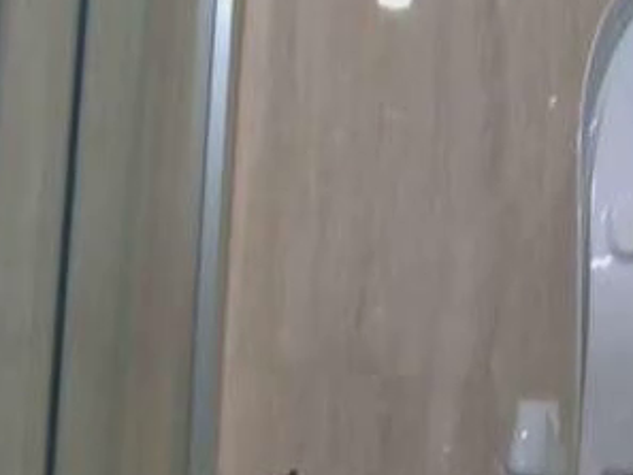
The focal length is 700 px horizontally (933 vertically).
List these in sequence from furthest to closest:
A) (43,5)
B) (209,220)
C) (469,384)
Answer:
(469,384) > (209,220) > (43,5)

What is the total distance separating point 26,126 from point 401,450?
0.565m

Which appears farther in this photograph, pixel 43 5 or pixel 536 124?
pixel 536 124

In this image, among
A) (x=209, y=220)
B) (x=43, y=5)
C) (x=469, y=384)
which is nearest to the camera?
(x=43, y=5)

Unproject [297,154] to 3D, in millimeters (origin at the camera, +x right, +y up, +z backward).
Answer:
(-22, 84, -937)

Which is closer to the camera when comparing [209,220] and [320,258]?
[209,220]

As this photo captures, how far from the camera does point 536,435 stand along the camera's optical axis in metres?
0.763

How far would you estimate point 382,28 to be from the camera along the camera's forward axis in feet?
3.102

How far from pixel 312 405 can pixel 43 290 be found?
1.505 ft

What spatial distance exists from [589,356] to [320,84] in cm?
50.1

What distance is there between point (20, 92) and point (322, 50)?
20.00 inches

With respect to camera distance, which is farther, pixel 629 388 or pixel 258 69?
pixel 258 69

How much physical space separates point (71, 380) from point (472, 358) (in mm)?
537

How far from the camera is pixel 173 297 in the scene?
2.621 feet

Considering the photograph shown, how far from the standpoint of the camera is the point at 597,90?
654mm

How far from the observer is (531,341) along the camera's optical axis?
0.902 meters

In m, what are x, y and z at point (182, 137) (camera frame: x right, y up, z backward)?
(-0.152, 0.088, -0.843)

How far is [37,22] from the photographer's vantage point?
51.6cm

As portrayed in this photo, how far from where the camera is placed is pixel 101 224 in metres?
0.601

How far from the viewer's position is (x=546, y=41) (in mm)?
927

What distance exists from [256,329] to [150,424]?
176 mm

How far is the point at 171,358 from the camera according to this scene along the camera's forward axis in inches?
30.91

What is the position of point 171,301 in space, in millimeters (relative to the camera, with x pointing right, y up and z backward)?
(-157, -53, -797)
